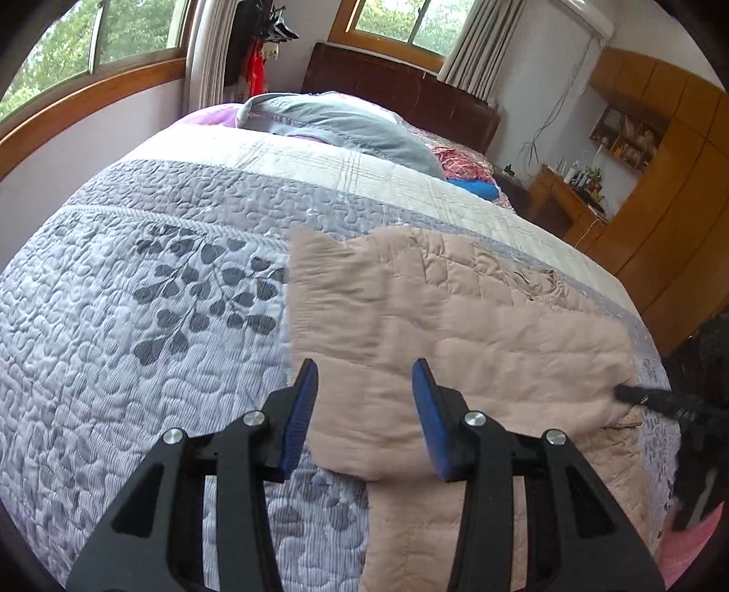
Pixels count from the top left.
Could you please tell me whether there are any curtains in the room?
Yes, there are curtains.

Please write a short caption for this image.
A gripper reaches toward a beige padded garment laid on a bed.

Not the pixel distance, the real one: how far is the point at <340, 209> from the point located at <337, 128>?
Roughly 50.6 cm.

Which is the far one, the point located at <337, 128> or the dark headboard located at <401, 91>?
The dark headboard.

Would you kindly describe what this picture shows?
A beige quilted garment is spread out on a bed with a grey quilted cover, with black gripper fingers in the foreground and windows and wooden cabinets in the background.

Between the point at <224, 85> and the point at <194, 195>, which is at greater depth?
The point at <224, 85>.

